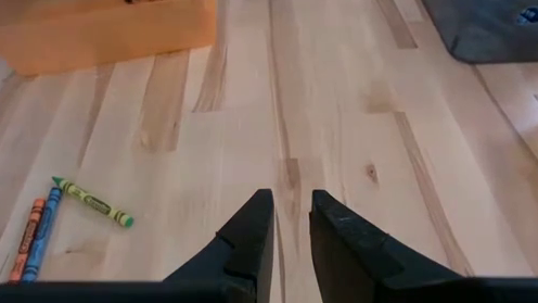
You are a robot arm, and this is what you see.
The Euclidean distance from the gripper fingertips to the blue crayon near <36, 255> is 24.6 cm.
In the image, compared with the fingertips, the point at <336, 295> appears lower.
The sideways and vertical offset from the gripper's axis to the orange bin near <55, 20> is 22.4 cm left and 5.4 cm up.
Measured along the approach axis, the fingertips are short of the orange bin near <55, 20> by 28.6 cm.
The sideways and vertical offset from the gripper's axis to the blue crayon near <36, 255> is 18.2 cm left and 11.1 cm down.
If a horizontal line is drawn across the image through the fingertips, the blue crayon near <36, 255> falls below it.
